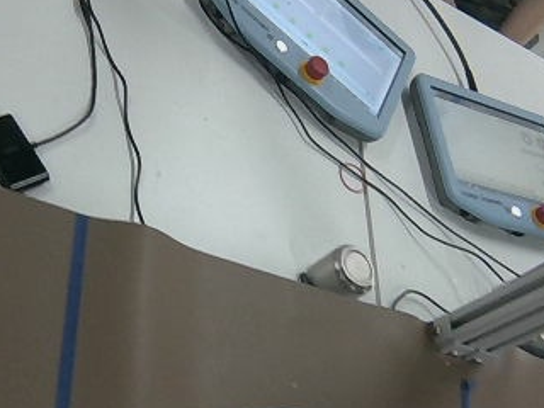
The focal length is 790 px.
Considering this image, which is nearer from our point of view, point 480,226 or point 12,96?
point 12,96

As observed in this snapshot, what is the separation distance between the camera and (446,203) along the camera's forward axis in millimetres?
1059

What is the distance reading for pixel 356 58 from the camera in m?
1.058

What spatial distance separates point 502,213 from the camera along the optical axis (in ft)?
3.621

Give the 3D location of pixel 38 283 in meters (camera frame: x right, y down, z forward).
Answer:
(-0.169, 0.057, 0.561)

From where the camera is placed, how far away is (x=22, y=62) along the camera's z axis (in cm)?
72.8

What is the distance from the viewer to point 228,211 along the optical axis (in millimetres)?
816

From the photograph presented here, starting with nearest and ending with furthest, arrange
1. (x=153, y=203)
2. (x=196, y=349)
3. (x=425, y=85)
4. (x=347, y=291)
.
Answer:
(x=196, y=349)
(x=153, y=203)
(x=347, y=291)
(x=425, y=85)

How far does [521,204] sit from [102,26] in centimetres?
64.5

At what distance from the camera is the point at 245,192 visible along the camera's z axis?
0.843m

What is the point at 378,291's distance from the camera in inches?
35.33

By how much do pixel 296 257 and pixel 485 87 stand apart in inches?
23.44

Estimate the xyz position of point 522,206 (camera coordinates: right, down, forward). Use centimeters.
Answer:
(35.4, 0.4, 114.2)

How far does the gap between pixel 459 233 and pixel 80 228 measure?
58.9 centimetres

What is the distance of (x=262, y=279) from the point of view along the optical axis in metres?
0.689

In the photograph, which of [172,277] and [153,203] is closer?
[172,277]

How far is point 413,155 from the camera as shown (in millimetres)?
1066

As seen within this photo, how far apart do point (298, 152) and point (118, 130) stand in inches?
9.49

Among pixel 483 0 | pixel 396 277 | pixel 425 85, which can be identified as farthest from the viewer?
pixel 483 0

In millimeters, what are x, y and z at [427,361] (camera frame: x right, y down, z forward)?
(149, 151, 764)

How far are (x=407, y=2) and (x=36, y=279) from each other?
2.898ft

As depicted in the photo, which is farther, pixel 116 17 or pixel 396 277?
pixel 396 277

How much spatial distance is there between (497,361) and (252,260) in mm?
273
